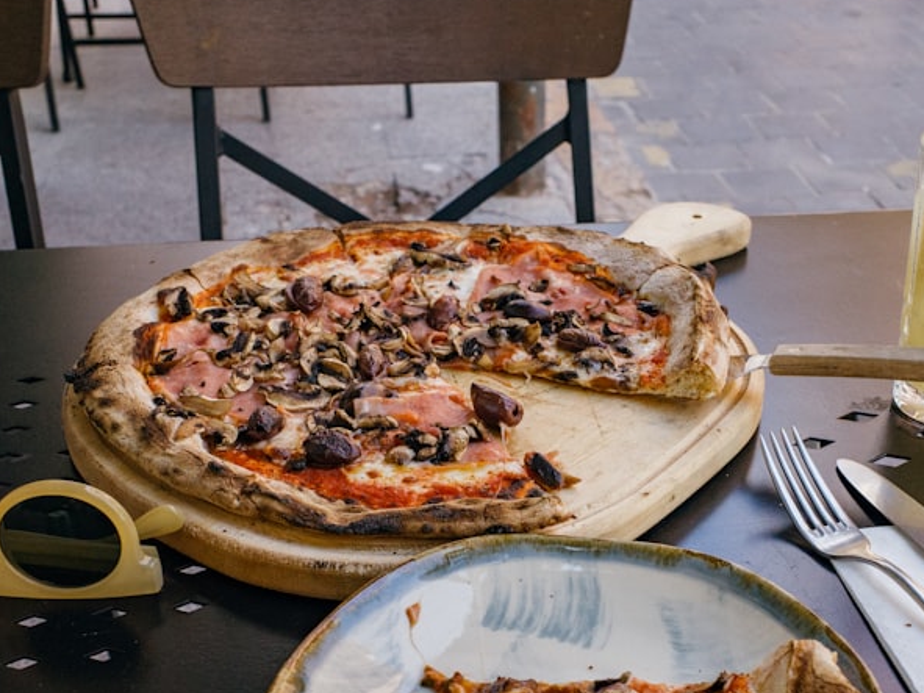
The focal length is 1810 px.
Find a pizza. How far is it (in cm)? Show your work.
Position in the image: (388, 369)
Edges: (83, 407), (726, 327)
Span in pixels = √((726 - 83)² + (407 - 327)²) = 648 px
Actual span ≈ 30.8 cm
Distance = focal length · actual span / span in pixels = 1810 · 30.8 / 648 = 86.0 cm
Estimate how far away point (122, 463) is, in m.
0.78
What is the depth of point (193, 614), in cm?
70.8
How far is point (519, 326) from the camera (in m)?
0.89
